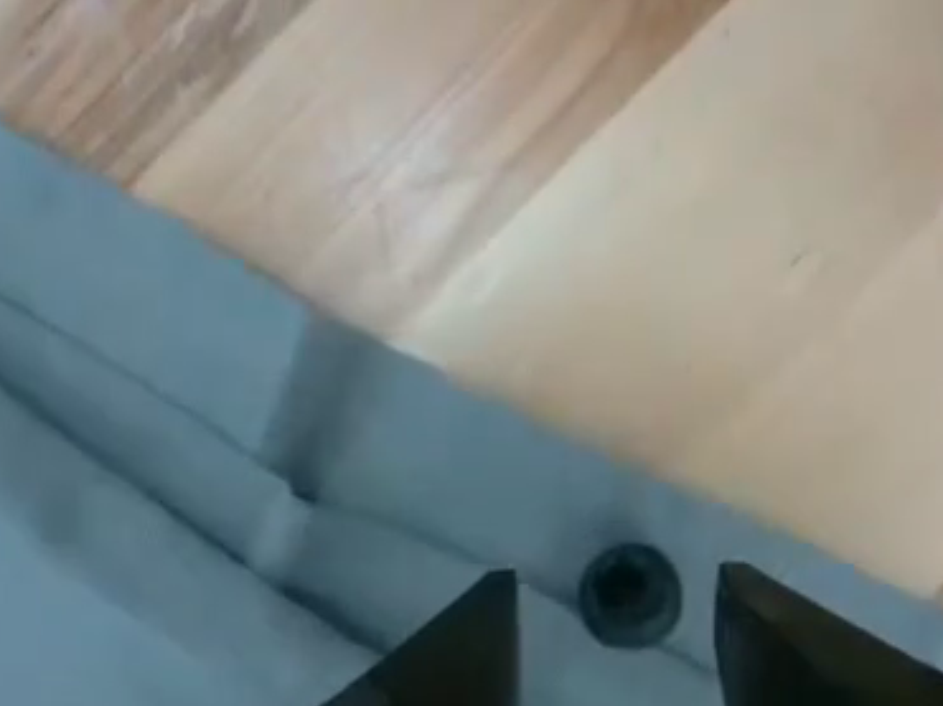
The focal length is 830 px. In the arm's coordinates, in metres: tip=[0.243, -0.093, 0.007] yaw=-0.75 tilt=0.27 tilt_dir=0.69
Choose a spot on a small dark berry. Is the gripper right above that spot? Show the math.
Small dark berry: pixel (626, 592)
Where the gripper would land: (601, 578)
Error right in the picture: about 0.004 m
Error up in the picture: about -0.003 m
Picture right, in the arm's axes = (cos(yaw), sin(yaw)) = (cos(-0.75), sin(-0.75)) = (0.732, -0.682)
Picture up, in the arm's axes = (-sin(yaw), cos(yaw)) = (0.682, 0.732)
Move = error right * picture right + error up * picture up = 0.004 * (0.732, -0.682) + (-0.003) * (0.682, 0.732) = (0.001, -0.005) m
New position = tip + move = (0.243, -0.093) + (0.001, -0.005) = (0.244, -0.098) m
Distance to move = sqrt(0.001^2 + (-0.005)^2) = 0.005 m
Lined up (within 0.02 m)? 0.005 < 0.02, so yes
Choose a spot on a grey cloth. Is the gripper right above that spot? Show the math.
Grey cloth: pixel (24, 557)
Where the gripper would land: (601, 578)
Error right in the picture: about -0.086 m
Error up in the picture: about 0.004 m
Picture right, in the arm's axes = (cos(yaw), sin(yaw)) = (cos(-0.75), sin(-0.75)) = (0.732, -0.682)
Picture up, in the arm's axes = (-sin(yaw), cos(yaw)) = (0.682, 0.732)
Move = error right * picture right + error up * picture up = -0.086 * (0.732, -0.682) + 0.004 * (0.682, 0.732) = (-0.060, 0.062) m
New position = tip + move = (0.243, -0.093) + (-0.060, 0.062) = (0.183, -0.031) m
Distance to move = sqrt((-0.060)^2 + 0.062^2) = 0.086 m
Lined up (within 0.02 m)? 0.086 >= 0.02, so no
